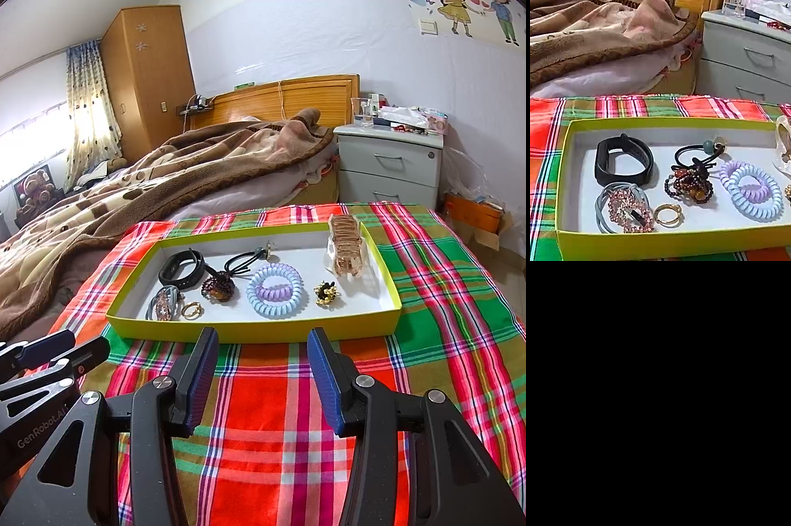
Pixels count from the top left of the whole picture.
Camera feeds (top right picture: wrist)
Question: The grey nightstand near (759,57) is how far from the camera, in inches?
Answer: around 34.7 inches

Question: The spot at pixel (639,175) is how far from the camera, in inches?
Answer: around 9.5 inches

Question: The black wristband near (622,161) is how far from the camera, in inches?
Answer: around 11.0 inches

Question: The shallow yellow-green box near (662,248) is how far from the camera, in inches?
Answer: around 7.0 inches

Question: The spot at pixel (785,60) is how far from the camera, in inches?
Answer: around 33.3 inches

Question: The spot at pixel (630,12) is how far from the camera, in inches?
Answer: around 39.9 inches

